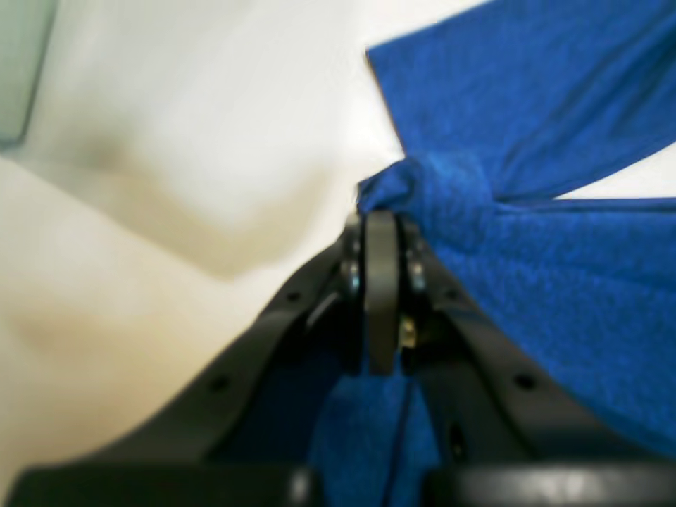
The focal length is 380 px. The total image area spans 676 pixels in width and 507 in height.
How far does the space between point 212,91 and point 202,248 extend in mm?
86

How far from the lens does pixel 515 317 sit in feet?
0.482

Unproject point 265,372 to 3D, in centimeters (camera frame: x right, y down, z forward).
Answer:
(-1.2, 2.0, 6.5)

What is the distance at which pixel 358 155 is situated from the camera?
18.5 centimetres

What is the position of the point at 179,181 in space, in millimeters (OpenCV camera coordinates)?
(-82, -38, 209)

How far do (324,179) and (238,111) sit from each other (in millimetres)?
63

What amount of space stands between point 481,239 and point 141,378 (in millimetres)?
172

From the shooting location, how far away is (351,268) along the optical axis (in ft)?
0.320

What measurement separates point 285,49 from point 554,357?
0.198 meters

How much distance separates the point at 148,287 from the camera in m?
0.202

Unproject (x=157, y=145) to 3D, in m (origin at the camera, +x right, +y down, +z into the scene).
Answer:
(-0.096, -0.058, 0.217)

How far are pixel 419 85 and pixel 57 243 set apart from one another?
20.8 centimetres

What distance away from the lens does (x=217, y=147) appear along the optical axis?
0.207m

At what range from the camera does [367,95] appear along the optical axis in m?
0.190

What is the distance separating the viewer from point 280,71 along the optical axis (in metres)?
0.205

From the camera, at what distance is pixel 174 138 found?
0.704 feet

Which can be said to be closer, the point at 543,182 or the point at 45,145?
the point at 543,182

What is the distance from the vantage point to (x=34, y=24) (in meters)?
0.236

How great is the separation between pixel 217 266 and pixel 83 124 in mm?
122
